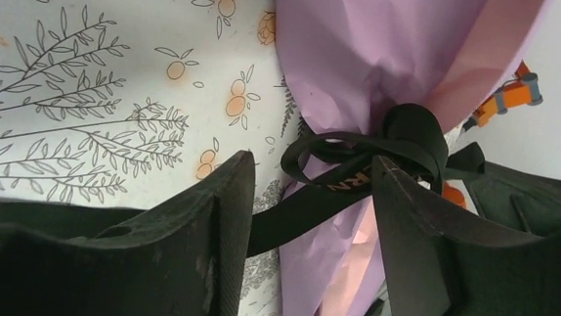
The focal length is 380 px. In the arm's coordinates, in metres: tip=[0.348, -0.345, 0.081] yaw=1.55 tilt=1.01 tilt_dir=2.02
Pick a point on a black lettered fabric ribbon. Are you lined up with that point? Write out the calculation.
Black lettered fabric ribbon: at (409, 138)
Where the gripper would land if lowered vertically: (203, 115)
Gap right in the picture ≈ 0.055 m
Gap up in the picture ≈ -0.011 m
Picture right, in the arm's axes = (cos(yaw), sin(yaw)) = (cos(1.55), sin(1.55)) = (0.021, 1.000)
Picture up, in the arm's axes = (-sin(yaw), cos(yaw)) = (-1.000, 0.021)
Move = gap right × picture right + gap up × picture up = 0.055 × (0.021, 1.000) + (-0.011) × (-1.000, 0.021) = (0.012, 0.055) m
Target = tip + move = (0.348, -0.345) + (0.012, 0.055) = (0.360, -0.290) m
Distance to move = √(0.012² + 0.055²) = 0.056 m
Lined up (within 0.02 m)? 0.056 ≥ 0.02, so no
